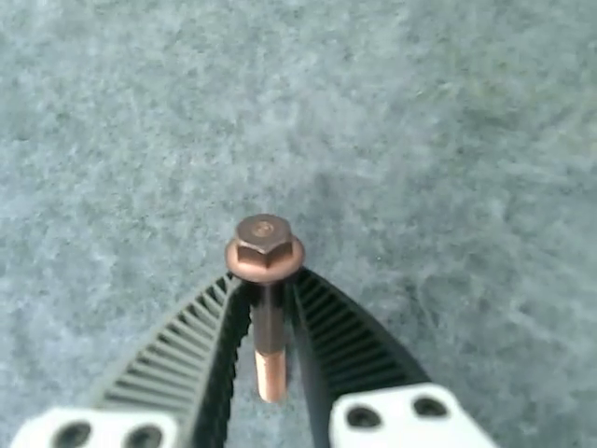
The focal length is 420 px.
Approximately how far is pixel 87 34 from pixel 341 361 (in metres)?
0.14

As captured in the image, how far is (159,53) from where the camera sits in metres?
0.15

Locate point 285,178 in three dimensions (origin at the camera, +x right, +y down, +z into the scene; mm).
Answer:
(-4, -16, 141)

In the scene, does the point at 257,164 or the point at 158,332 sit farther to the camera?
the point at 257,164

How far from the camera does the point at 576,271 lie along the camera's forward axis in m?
0.14

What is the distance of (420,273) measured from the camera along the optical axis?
13.7 centimetres

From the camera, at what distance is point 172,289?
14.2 cm

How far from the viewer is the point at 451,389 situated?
13.5 cm

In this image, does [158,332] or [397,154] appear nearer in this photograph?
[158,332]

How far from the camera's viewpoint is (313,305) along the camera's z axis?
0.10 metres

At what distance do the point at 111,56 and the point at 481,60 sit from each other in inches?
4.95

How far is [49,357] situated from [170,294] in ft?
0.16

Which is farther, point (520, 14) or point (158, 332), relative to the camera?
point (520, 14)

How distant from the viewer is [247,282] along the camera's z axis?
109 mm

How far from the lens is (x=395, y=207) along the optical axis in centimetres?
13.8

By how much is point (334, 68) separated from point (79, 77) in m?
0.09

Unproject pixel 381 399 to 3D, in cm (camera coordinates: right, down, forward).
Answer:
(1.5, 3.1, 7.7)

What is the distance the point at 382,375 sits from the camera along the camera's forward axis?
0.09 m

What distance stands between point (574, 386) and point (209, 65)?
0.16m

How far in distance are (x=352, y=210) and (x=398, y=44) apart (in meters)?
0.06

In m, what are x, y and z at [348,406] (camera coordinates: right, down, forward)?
(0.009, 0.032, 0.075)
